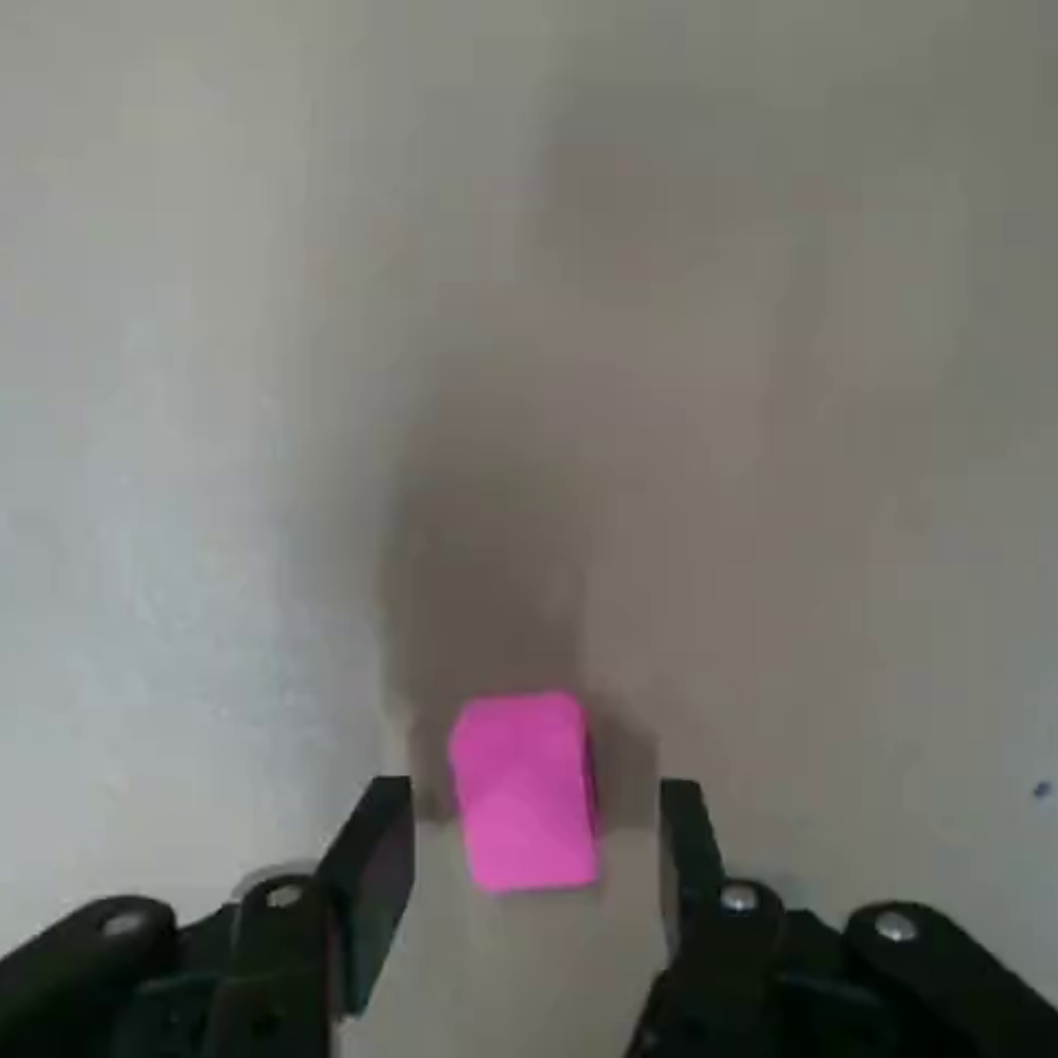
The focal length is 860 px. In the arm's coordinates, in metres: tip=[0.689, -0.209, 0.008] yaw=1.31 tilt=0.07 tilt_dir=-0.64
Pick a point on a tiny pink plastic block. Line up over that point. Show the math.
Tiny pink plastic block: at (519, 748)
Where the gripper would land: (538, 818)
Gap right in the image: about -0.003 m
Gap up in the image: about 0.016 m
Image right, in the arm's axes = (cos(yaw), sin(yaw)) = (cos(1.31), sin(1.31)) = (0.258, 0.966)
Image up, in the arm's axes = (-sin(yaw), cos(yaw)) = (-0.966, 0.258)
Move = gap right * image right + gap up * image up = -0.003 * (0.258, 0.966) + 0.016 * (-0.966, 0.258) = (-0.016, 0.001) m
Target = tip + move = (0.689, -0.209) + (-0.016, 0.001) = (0.673, -0.208) m
Distance to move = sqrt((-0.016)^2 + 0.001^2) = 0.016 m
Lined up before moving (within 0.02 m)? 0.016 < 0.02, so yes
